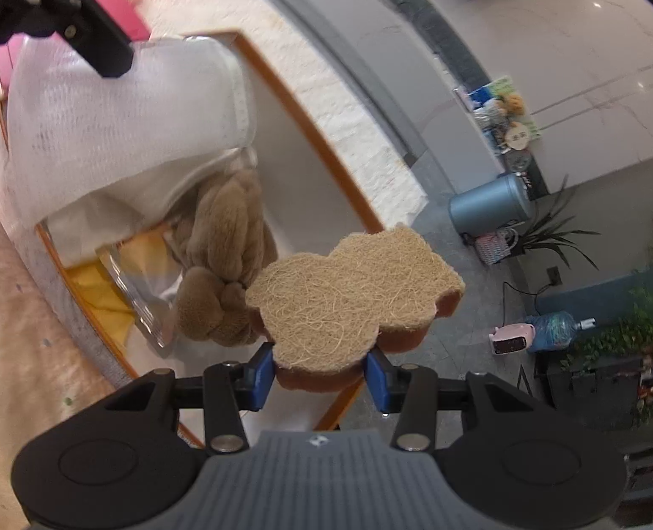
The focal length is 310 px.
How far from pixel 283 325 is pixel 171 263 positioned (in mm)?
127

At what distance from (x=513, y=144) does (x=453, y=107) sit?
40.4 cm

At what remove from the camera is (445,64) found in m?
1.41

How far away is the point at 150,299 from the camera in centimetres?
20.0

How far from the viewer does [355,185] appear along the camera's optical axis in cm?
23.8

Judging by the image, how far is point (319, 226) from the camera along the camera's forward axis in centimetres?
27.9

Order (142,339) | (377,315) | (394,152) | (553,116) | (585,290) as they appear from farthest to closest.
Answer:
(585,290) > (553,116) > (394,152) > (142,339) > (377,315)

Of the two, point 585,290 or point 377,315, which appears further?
point 585,290

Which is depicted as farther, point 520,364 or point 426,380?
point 520,364

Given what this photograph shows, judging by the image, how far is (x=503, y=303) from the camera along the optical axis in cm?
173.6

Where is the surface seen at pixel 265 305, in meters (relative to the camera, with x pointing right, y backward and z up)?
(-0.026, -0.134, -0.017)

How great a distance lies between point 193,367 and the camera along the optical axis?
23.2 cm

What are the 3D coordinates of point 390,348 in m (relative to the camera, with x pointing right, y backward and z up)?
(0.029, -0.136, -0.037)

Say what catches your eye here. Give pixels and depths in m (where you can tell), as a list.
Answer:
- brown plush [224,262]
- box [308,131]: 0.230 m

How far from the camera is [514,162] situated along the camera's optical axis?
4.779 feet

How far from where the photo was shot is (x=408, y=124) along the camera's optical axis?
4.945 feet

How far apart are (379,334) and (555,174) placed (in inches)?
75.30

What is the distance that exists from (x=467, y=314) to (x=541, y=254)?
917mm
